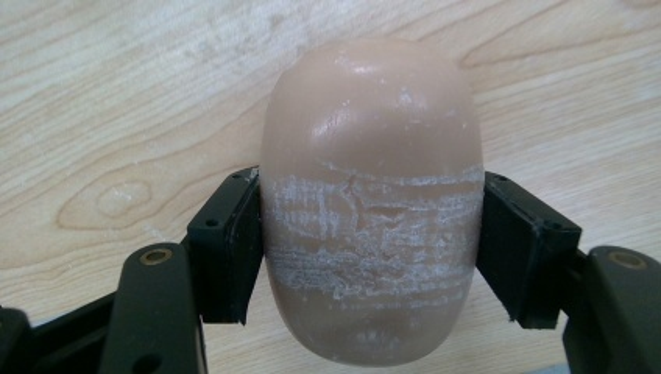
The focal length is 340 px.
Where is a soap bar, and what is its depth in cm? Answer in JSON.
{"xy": [373, 172], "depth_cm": 7.5}
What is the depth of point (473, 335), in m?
0.14
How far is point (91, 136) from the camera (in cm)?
12.6
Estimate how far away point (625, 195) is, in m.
0.12
